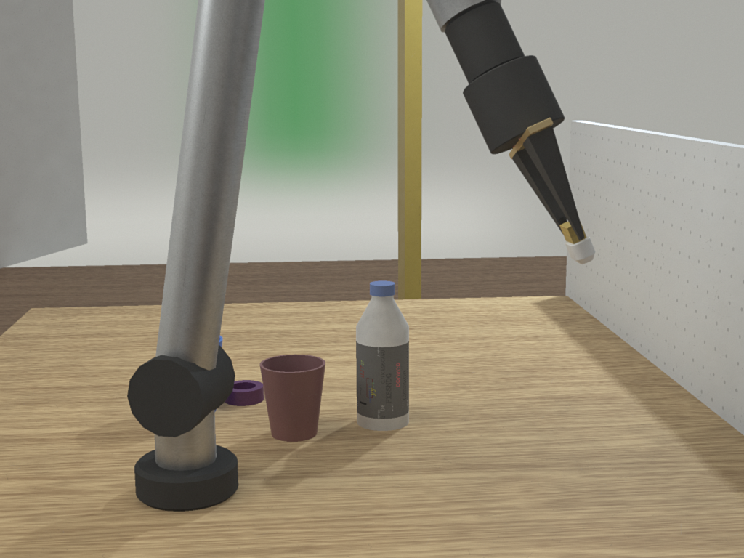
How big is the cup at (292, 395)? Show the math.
Actual span ≈ 10.7 cm
Edge pixels: (292, 354), (292, 441)
Apparent span = 441 − 354 = 87 px
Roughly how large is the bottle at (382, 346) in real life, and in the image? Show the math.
Actual span ≈ 17.8 cm
Edge pixels: (382, 281), (382, 430)
Apparent span = 430 − 281 = 149 px
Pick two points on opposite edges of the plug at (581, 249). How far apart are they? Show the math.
Actual span ≈ 3.3 cm
Edge pixels: (572, 227), (586, 262)
Apparent span = √((586 − 572)² + (262 − 227)²) = 38 px
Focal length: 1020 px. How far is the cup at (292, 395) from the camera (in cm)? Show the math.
Distance = focal length × actual span ÷ apparent span = 1020 × 10.7 ÷ 87 = 125.4 cm
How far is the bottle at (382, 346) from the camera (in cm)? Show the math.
Distance = focal length × actual span ÷ apparent span = 1020 × 17.8 ÷ 149 = 121.9 cm
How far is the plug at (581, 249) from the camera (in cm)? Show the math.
Distance = focal length × actual span ÷ apparent span = 1020 × 3.3 ÷ 38 = 88.6 cm
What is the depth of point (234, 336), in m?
1.653
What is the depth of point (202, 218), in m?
0.944
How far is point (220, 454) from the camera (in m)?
1.043
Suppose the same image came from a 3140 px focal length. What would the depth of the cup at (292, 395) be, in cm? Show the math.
Distance = focal length × actual span ÷ apparent span = 3140 × 10.7 ÷ 87 = 386.2 cm
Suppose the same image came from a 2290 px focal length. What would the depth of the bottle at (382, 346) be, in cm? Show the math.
Distance = focal length × actual span ÷ apparent span = 2290 × 17.8 ÷ 149 = 273.6 cm
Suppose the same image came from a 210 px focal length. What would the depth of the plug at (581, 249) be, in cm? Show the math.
Distance = focal length × actual span ÷ apparent span = 210 × 3.3 ÷ 38 = 18.2 cm
